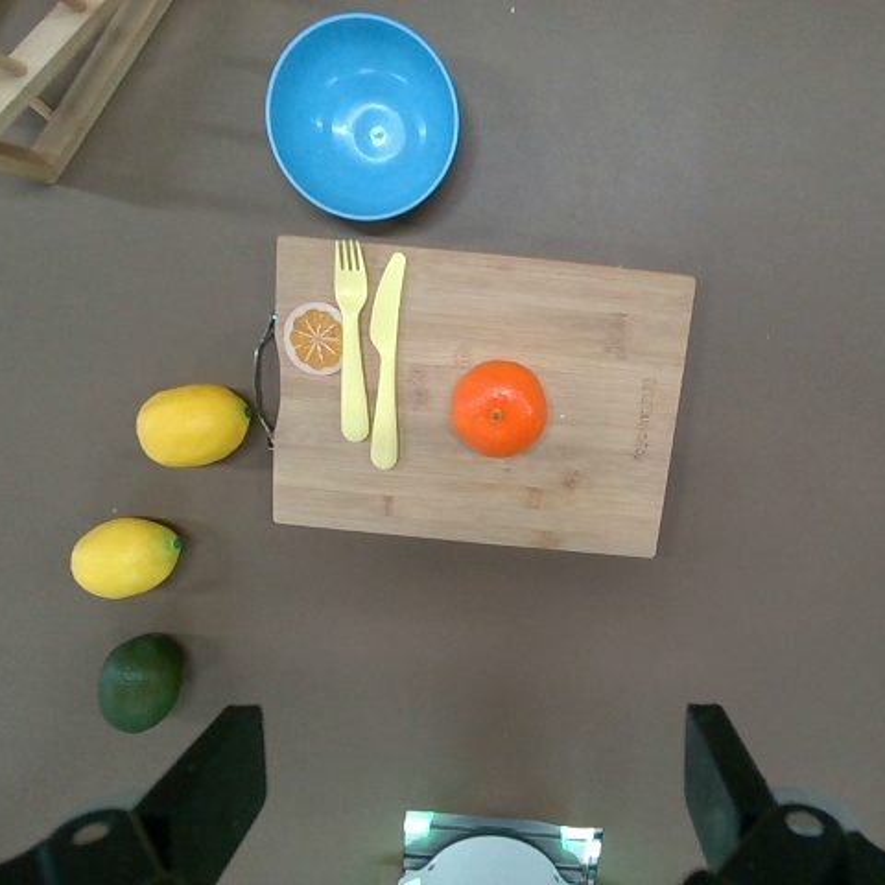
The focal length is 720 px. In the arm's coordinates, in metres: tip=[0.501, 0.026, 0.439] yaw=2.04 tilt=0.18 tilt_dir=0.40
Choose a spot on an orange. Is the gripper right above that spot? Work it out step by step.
Orange: pixel (498, 404)
Going straight down, the gripper lands at: (514, 396)
Error right in the image ~ -0.012 m
Error up in the image ~ -0.005 m
Image right, in the arm's axes = (cos(yaw), sin(yaw)) = (cos(2.04), sin(2.04)) = (-0.452, 0.892)
Image up, in the arm's axes = (-sin(yaw), cos(yaw)) = (-0.892, -0.452)
Move = error right * image right + error up * image up = -0.012 * (-0.452, 0.892) + (-0.005) * (-0.892, -0.452) = (0.010, -0.008) m
Goal = tip + move = (0.501, 0.026) + (0.010, -0.008) = (0.511, 0.018) m
Distance to move = sqrt(0.010**2 + (-0.008)**2) = 0.013 m
Lined up (within 0.02 m)? 0.013 < 0.02, so yes
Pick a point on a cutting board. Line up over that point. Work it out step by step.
Cutting board: pixel (600, 332)
Going straight down, the gripper lands at: (514, 396)
Error right in the image ~ 0.068 m
Error up in the image ~ 0.039 m
Image right, in the arm's axes = (cos(yaw), sin(yaw)) = (cos(2.04), sin(2.04)) = (-0.452, 0.892)
Image up, in the arm's axes = (-sin(yaw), cos(yaw)) = (-0.892, -0.452)
Move = error right * image right + error up * image up = 0.068 * (-0.452, 0.892) + 0.039 * (-0.892, -0.452) = (-0.066, 0.043) m
Goal = tip + move = (0.501, 0.026) + (-0.066, 0.043) = (0.435, 0.069) m
Distance to move = sqrt((-0.066)**2 + 0.043**2) = 0.079 m
Lined up already (within 0.02 m)? 0.079 >= 0.02, so no
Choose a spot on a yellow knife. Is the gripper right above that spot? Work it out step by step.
Yellow knife: pixel (388, 305)
Going straight down, the gripper lands at: (514, 396)
Error right in the image ~ -0.100 m
Error up in the image ~ 0.064 m
Image right, in the arm's axes = (cos(yaw), sin(yaw)) = (cos(2.04), sin(2.04)) = (-0.452, 0.892)
Image up, in the arm's axes = (-sin(yaw), cos(yaw)) = (-0.892, -0.452)
Move = error right * image right + error up * image up = -0.100 * (-0.452, 0.892) + 0.064 * (-0.892, -0.452) = (-0.012, -0.118) m
Goal = tip + move = (0.501, 0.026) + (-0.012, -0.118) = (0.489, -0.092) m
Distance to move = sqrt((-0.012)**2 + (-0.118)**2) = 0.119 m
Lined up (within 0.02 m)? 0.119 >= 0.02, so no
